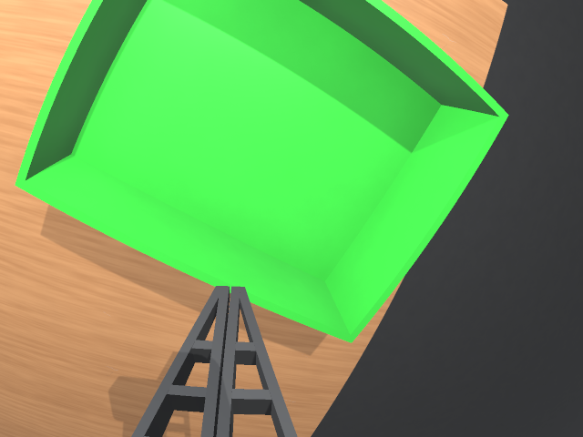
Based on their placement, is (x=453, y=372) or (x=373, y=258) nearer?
(x=373, y=258)

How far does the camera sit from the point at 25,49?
230 mm

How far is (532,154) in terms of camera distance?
1.307 meters

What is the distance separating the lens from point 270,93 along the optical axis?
0.281m

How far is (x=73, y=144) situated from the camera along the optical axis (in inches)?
10.26

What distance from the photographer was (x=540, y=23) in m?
1.108

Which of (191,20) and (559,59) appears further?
(559,59)

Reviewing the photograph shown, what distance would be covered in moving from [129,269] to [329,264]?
185 mm

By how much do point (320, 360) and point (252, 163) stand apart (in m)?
0.232

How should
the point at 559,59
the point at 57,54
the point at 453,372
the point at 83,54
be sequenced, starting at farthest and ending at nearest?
the point at 453,372, the point at 559,59, the point at 57,54, the point at 83,54

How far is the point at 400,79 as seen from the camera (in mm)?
293

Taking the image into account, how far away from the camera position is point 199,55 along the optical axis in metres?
0.260

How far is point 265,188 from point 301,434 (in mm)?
344

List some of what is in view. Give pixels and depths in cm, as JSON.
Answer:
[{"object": "bin", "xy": [263, 145], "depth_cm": 29.5}]

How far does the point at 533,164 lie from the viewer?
1.325 metres

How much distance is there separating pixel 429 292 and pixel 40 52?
151.0cm

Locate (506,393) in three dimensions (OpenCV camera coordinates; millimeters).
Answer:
(1378, 1101, 1914)

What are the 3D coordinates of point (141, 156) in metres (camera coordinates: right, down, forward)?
(-0.120, -0.050, 0.280)
